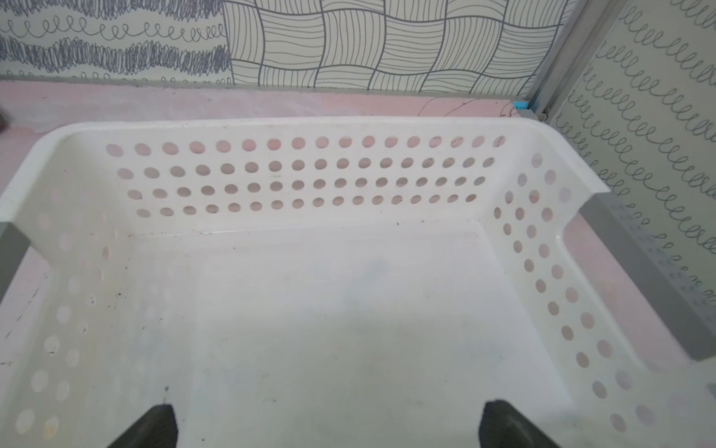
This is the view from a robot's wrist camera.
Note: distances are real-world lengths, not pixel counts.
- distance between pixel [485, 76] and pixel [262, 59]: 28.0 centimetres
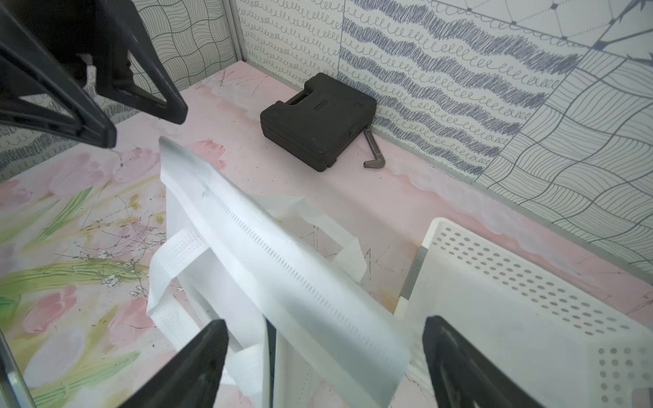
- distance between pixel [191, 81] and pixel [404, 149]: 67.3 centimetres
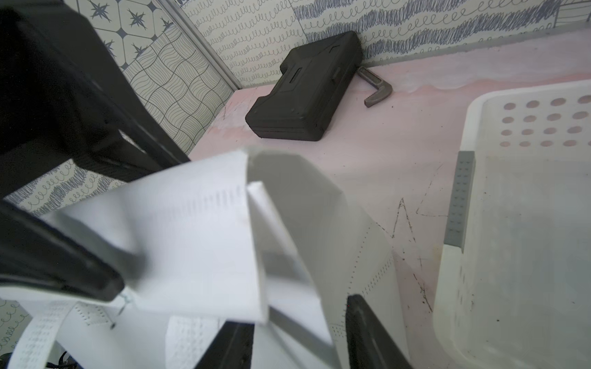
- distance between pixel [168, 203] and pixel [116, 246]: 2.9 centimetres
